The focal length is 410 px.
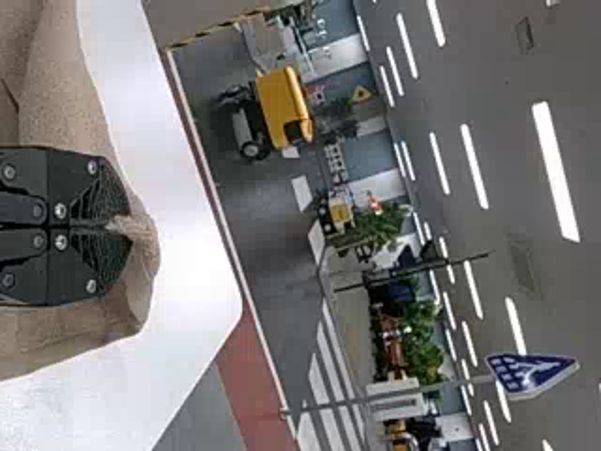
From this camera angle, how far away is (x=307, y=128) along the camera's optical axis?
4.04 m

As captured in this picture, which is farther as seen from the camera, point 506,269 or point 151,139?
point 506,269

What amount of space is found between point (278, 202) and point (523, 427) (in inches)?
259.47

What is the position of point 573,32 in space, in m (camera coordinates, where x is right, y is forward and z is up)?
(1.869, 2.929, 1.325)

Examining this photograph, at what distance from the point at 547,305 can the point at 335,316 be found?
3.02 m

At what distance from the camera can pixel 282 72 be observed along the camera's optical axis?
3981 millimetres

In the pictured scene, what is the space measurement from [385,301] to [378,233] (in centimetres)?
575.2

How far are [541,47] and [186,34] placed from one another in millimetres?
2777

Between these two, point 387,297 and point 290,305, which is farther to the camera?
point 387,297

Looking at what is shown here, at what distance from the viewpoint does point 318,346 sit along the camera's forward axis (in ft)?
16.88

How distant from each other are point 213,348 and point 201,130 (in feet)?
9.53

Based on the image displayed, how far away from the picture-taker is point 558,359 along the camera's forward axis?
109.43 inches

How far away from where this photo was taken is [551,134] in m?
3.62

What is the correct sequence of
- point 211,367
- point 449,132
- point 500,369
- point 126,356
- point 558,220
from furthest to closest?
point 449,132 > point 558,220 > point 500,369 > point 211,367 > point 126,356

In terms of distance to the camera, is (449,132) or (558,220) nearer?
(558,220)

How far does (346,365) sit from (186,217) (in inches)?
258.81

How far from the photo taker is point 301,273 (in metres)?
5.49

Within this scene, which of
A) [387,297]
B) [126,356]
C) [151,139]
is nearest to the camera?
[126,356]

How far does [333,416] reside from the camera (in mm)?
4864

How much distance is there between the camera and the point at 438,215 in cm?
1028.0

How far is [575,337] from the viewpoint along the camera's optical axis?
4434 mm

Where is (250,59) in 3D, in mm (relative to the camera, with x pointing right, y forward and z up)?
(-789, 6322, 2606)

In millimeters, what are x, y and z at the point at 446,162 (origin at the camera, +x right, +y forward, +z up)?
(2744, 7965, 1198)
